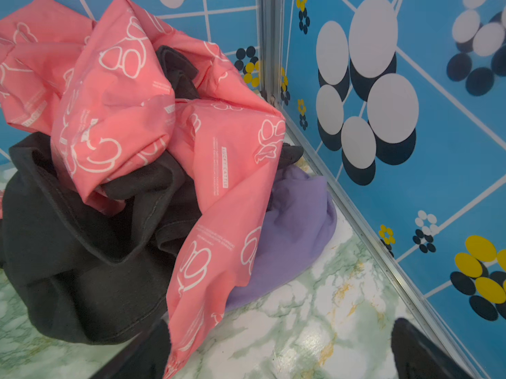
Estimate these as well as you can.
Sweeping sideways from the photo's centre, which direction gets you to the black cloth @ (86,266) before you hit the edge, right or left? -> Left
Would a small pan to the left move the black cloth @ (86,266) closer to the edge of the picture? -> No
